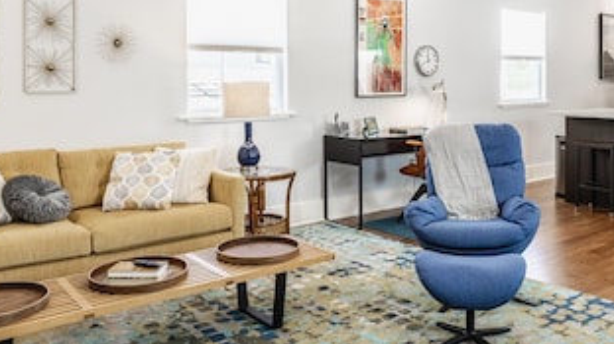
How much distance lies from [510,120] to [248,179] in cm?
405

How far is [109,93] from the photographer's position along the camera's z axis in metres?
5.03

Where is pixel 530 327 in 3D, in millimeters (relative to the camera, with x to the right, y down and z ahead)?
(1168, 810, 3351)

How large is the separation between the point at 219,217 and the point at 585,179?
4032 millimetres

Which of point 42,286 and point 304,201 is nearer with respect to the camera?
point 42,286

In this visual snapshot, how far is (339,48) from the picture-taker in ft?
20.1

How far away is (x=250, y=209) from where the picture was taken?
525cm

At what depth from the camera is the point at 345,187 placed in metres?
6.28

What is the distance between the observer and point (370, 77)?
638 cm

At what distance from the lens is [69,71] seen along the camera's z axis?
4.86 metres

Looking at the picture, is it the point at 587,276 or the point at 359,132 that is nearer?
the point at 587,276

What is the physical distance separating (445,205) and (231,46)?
106 inches

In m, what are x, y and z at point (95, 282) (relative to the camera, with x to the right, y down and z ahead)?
(-0.92, 0.48, 3.05)

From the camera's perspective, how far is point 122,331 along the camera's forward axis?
3.56 meters

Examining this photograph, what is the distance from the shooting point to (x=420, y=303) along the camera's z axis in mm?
3765

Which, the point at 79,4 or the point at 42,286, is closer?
the point at 42,286

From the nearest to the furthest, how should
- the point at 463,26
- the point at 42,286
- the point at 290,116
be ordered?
the point at 42,286 < the point at 290,116 < the point at 463,26

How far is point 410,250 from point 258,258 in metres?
1.89

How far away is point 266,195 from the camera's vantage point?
579 cm

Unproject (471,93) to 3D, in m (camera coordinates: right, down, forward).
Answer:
(1.90, -0.91, 7.31)

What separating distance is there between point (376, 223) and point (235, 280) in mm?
2996

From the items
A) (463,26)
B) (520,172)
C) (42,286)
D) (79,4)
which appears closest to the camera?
(42,286)

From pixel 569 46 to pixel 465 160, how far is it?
562 cm
